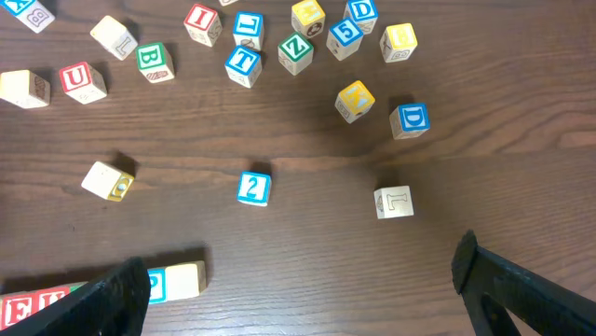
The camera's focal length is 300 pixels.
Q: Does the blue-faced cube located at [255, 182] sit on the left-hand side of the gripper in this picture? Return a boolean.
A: true
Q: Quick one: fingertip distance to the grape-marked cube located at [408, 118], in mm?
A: 271
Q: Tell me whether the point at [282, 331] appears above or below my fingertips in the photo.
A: below
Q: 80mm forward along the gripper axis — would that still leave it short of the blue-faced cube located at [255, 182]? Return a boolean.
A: true
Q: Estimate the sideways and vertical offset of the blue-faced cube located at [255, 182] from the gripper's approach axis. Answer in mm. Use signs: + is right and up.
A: [-41, -70]
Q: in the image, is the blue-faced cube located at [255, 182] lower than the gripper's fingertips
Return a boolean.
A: false
